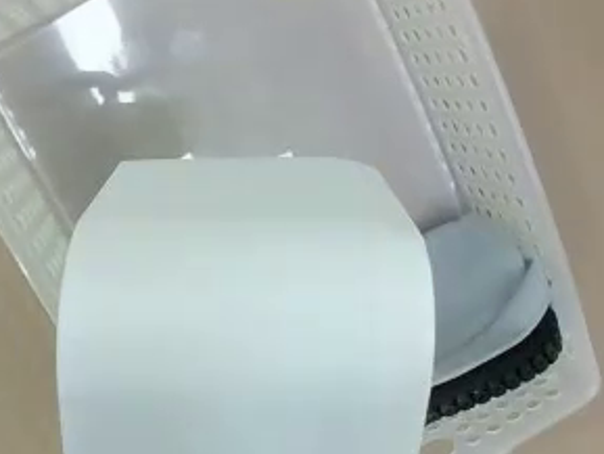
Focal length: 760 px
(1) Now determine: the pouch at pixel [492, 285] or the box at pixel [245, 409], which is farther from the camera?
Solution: the pouch
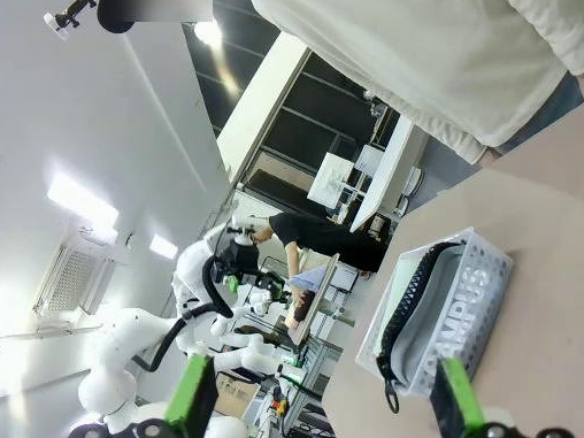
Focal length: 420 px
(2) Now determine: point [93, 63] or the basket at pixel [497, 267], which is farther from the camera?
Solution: point [93, 63]
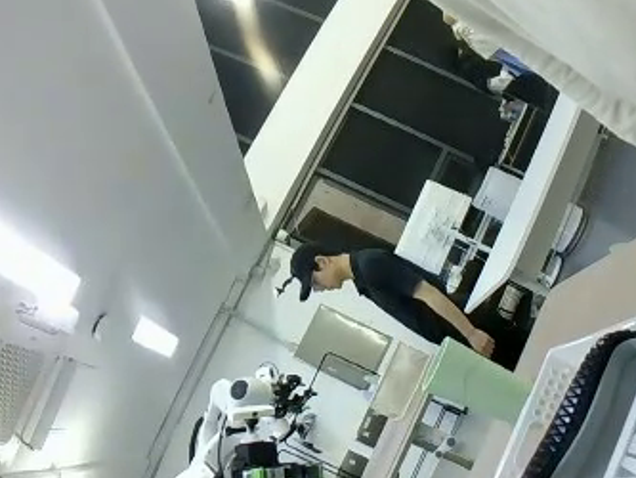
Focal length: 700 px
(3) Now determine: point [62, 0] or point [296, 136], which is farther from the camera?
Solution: point [296, 136]
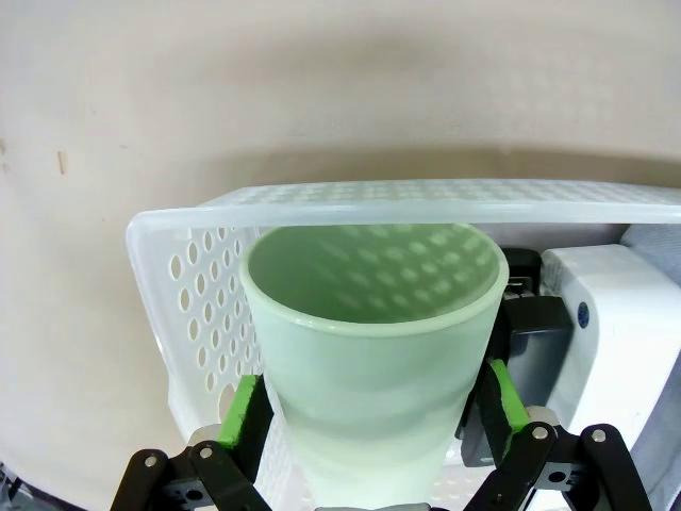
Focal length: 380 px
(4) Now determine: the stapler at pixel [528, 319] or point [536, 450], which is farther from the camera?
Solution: the stapler at pixel [528, 319]
